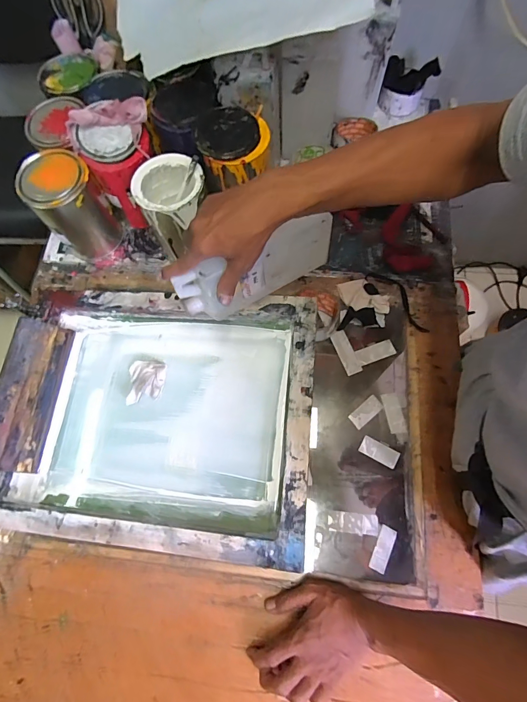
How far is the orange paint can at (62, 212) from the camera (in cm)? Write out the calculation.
Edges: (27, 157), (116, 249)
True size ≈ 22.4 cm
Size in pixels = √((116 - 27)² + (249 - 157)²) = 128 px
Focal length ≈ 360 px
Depth = focal length · true size / size in pixels = 360 · 22.4 / 128 = 63.0 cm
